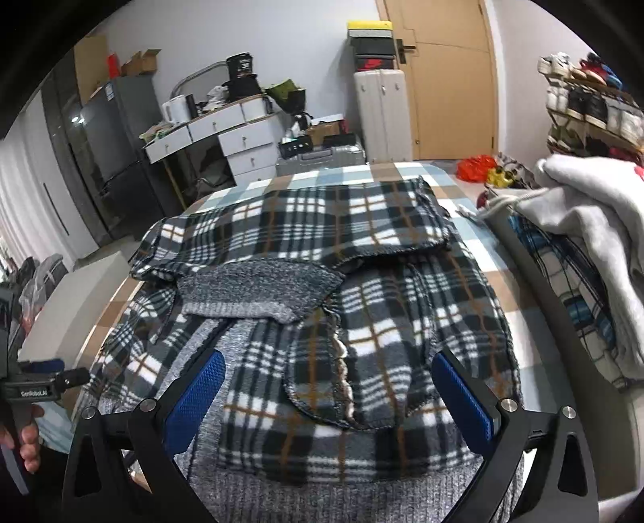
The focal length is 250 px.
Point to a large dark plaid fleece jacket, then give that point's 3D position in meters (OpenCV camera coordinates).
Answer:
(362, 256), at (0.034, -0.023, 0.249)

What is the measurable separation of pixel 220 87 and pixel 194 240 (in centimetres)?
148.5

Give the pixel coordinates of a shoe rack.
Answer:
(586,126)

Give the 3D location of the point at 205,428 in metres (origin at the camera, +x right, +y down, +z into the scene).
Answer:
(-0.099, 0.118, 0.155)

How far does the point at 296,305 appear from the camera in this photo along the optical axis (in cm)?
22.6

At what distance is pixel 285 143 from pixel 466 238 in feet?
3.57

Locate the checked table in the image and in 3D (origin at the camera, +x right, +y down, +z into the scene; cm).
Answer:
(467, 229), at (19.5, -7.2, 30.7)

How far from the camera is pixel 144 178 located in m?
1.32

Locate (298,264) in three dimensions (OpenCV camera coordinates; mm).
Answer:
(-31, -15, 247)

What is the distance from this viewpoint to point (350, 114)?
4.987ft

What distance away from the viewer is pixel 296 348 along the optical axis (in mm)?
202

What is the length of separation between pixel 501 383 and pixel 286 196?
31.8 cm

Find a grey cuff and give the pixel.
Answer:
(258, 293)

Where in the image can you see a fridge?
[117, 152]

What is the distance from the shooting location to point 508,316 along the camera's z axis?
0.20 m

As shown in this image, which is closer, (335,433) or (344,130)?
(335,433)

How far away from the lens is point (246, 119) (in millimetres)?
1183

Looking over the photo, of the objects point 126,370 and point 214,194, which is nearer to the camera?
point 126,370

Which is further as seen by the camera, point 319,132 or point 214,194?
point 319,132

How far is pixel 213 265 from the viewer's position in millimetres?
300

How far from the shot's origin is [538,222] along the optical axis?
0.19m

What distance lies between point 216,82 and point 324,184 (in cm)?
161.5
